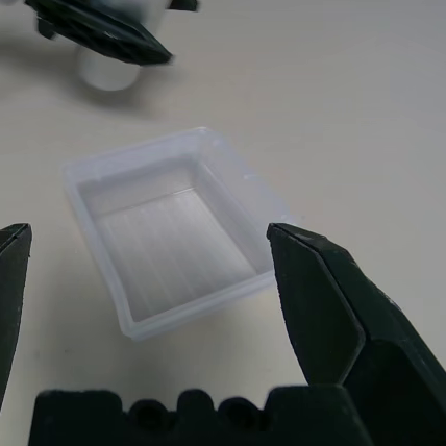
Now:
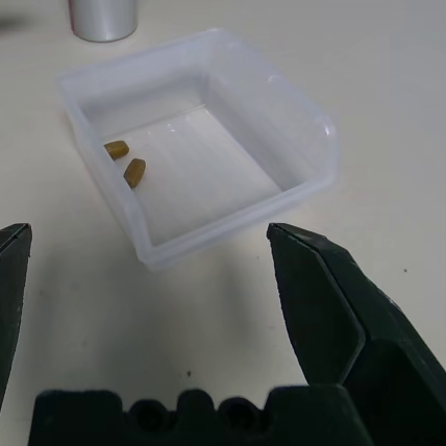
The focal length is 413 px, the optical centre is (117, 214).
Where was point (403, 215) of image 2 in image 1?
hidden
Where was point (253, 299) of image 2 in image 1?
[224, 375]
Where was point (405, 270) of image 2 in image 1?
hidden
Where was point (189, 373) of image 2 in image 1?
hidden
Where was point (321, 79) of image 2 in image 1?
[298, 170]
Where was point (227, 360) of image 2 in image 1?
hidden
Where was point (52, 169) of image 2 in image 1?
[53, 240]
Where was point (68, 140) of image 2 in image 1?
[69, 213]
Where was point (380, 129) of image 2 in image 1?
[348, 221]
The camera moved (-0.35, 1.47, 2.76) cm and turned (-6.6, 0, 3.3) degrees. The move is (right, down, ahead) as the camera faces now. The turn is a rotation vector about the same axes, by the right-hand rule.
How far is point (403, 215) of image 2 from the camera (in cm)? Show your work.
In image 1: hidden, so can't triangulate
Depth ≈ 20.2 cm
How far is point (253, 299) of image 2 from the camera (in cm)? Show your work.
In image 1: (224, 375)
Lens distortion: small
With the camera's turn undone = (224, 375) rotated by (6.6, 0, -3.3) degrees = (228, 316)
Disparity in x = 228 - 253 = -25 px
Pixels from centre = 228 - 117 = 111 px
Depth = (focal length * move right - pixels from centre * move ahead) / disparity = (413 * (-0.35) - 111 * 2.76) / (-25) = (-144.55 - 306.36) / (-25) = -450.91 / (-25) = 18.0 cm
